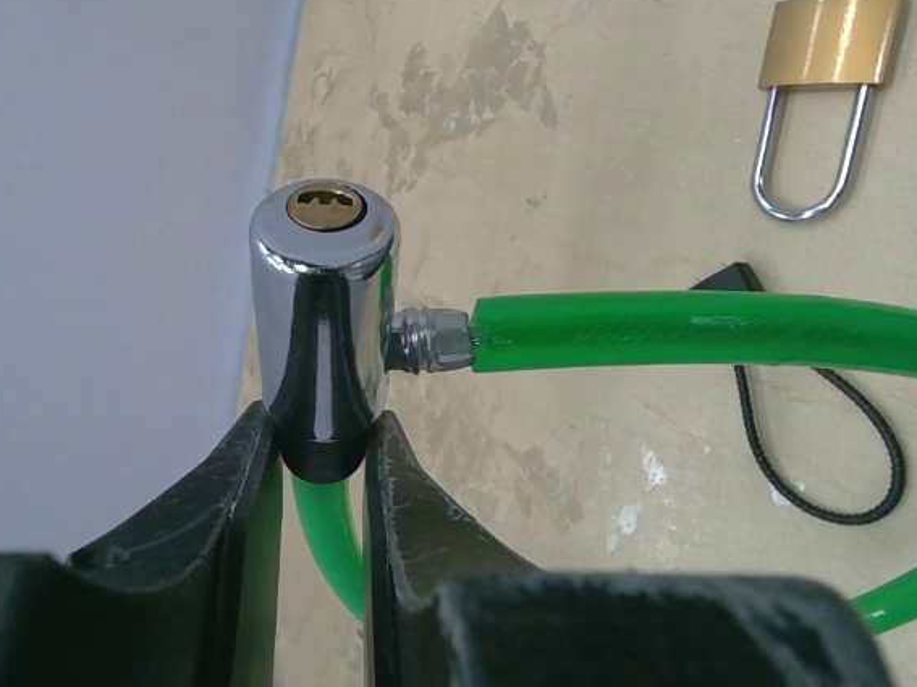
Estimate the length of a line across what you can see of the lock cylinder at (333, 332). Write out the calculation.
Actual size ≈ 2.0 cm
Endpoints: (257, 332), (390, 332)
Size in the image = 390 - 257 = 133 px
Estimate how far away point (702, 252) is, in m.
0.397
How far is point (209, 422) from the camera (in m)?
0.779
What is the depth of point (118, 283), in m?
0.687
